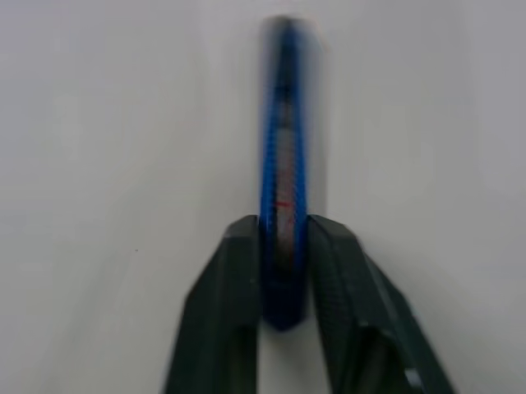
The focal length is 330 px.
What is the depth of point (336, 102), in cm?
12.3
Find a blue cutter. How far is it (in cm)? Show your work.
Pixel: (283, 164)
Opposite edges: (261, 174), (305, 174)
Apparent span = 305 - 261 = 44 px
Actual span ≈ 1.3 cm
Distance = focal length · actual span / apparent span = 330 · 1.3 / 44 = 9.8 cm
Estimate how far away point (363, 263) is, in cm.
6.9
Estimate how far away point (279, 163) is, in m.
0.097
